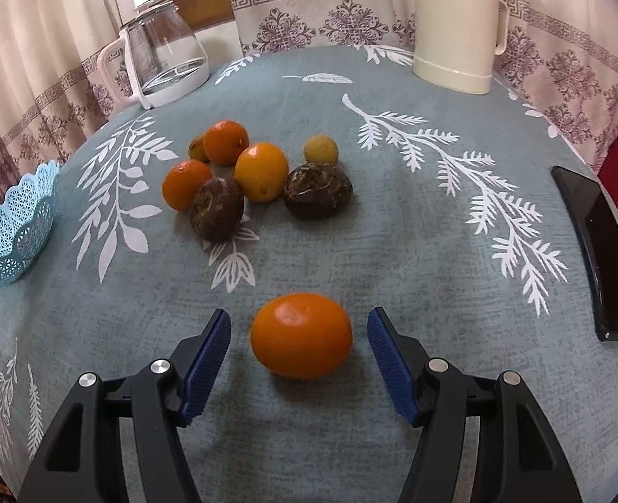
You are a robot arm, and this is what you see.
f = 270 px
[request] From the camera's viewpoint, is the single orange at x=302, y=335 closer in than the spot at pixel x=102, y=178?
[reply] Yes.
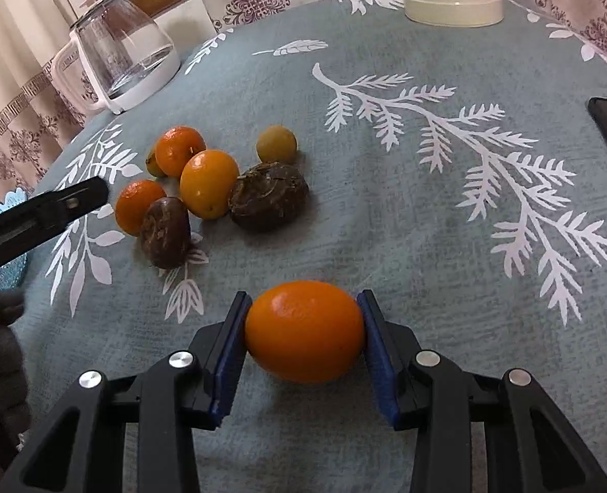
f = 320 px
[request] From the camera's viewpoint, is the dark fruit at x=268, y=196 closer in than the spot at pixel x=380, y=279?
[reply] No.
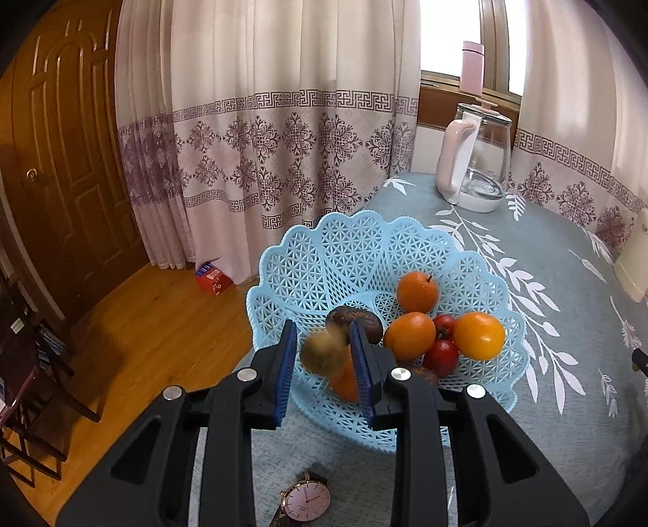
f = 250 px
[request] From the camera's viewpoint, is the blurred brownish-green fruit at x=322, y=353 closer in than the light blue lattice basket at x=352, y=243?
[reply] Yes.
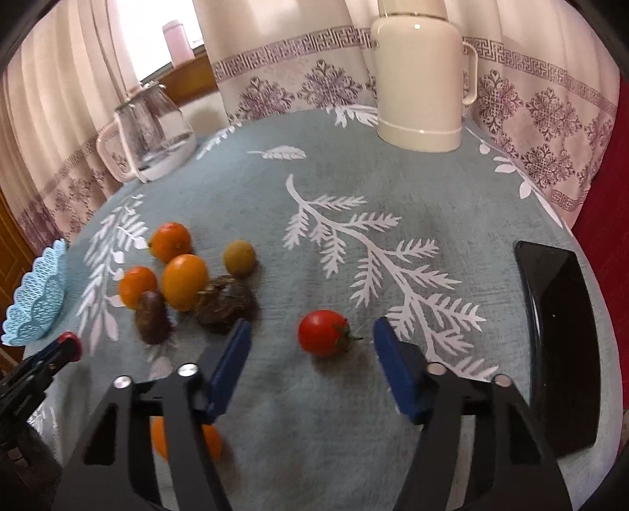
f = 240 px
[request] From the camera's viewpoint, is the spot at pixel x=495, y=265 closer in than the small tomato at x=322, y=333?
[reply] No.
